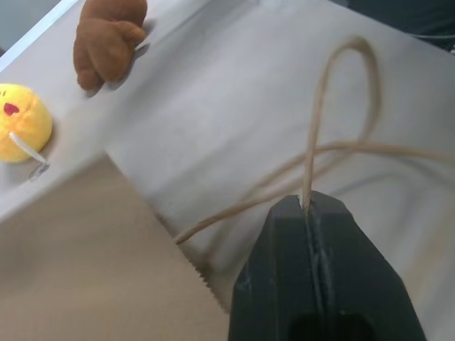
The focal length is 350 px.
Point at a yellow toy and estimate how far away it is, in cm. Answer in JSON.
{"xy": [15, 121], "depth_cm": 28.0}
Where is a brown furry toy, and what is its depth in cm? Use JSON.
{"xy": [108, 33], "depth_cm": 30.3}
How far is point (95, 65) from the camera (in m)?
0.314
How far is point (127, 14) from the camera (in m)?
0.321
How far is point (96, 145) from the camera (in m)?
0.268
